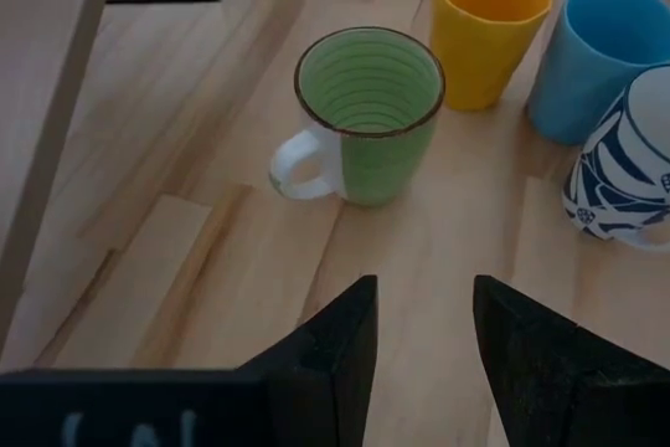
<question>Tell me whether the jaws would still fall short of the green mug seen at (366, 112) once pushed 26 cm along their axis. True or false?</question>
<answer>false</answer>
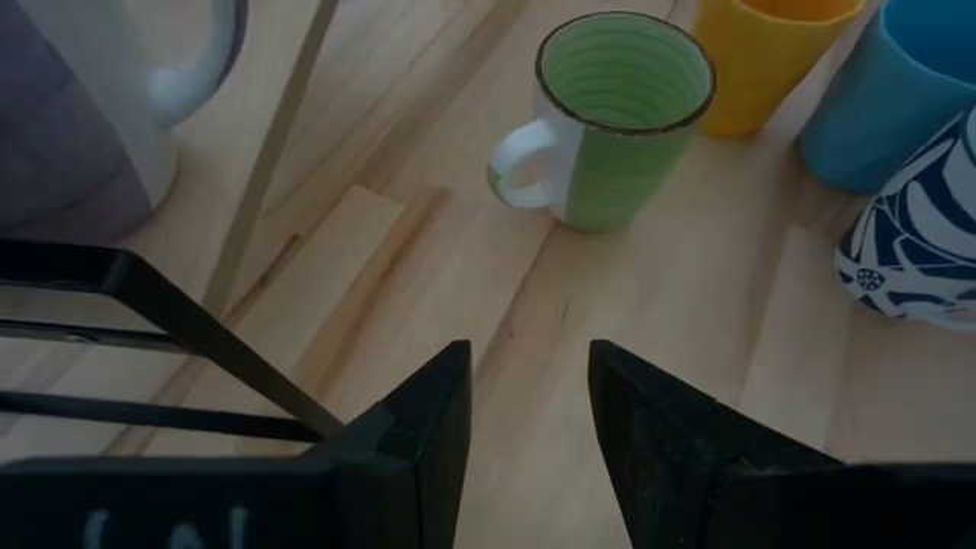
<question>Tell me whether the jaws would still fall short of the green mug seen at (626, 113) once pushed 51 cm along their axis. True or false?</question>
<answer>false</answer>
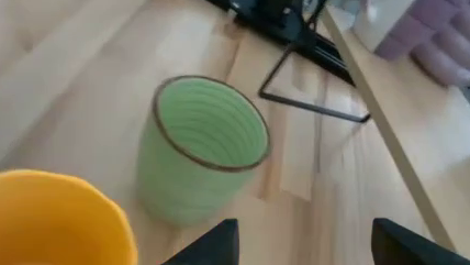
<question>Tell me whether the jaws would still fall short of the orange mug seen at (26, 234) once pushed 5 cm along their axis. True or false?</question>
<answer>true</answer>
